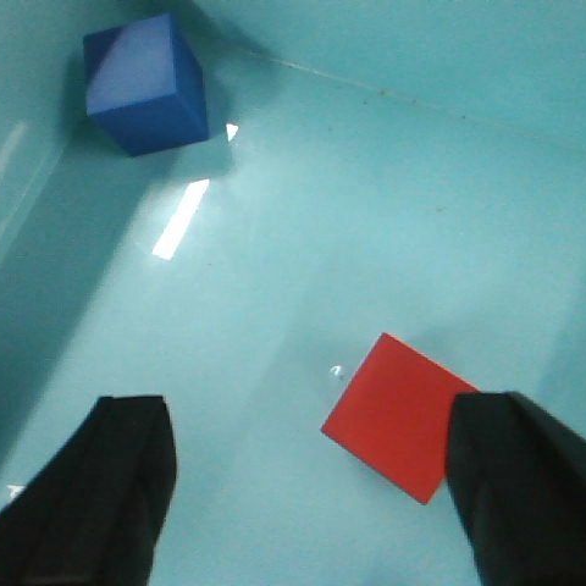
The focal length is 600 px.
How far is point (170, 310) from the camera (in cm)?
23.8
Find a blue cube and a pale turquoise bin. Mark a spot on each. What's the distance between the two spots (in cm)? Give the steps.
Blue cube: pixel (145, 84), depth ≈ 22.2 cm
Pale turquoise bin: pixel (454, 177), depth ≈ 23.3 cm
Gap in the image plane ≈ 12.0 cm
Depth gap = 23.3 − 22.2 = 1.1 cm
Straight-line distance = √(gap in the image plane² + depth gap²) = √(12.0² + 1.1²) = 12.1 cm
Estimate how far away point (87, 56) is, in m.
0.233
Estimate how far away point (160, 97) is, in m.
0.219
